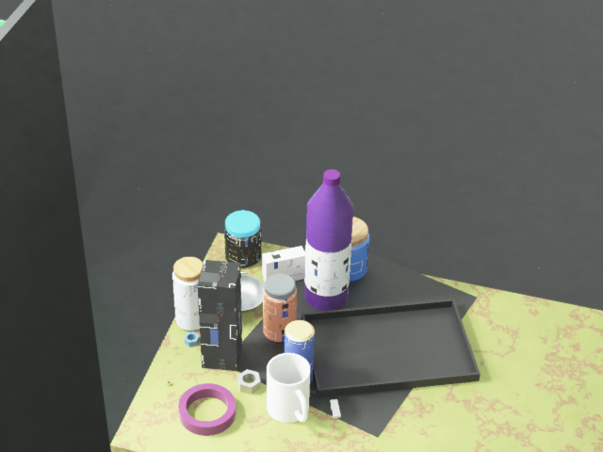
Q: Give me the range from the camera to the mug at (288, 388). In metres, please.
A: 2.15
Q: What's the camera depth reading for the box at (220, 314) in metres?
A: 2.20
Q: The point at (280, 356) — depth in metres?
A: 2.20
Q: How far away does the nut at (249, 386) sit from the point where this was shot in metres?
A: 2.25
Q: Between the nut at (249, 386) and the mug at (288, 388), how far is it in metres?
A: 0.12
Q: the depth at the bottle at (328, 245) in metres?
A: 2.31
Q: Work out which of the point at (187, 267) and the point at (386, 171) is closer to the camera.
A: point at (187, 267)
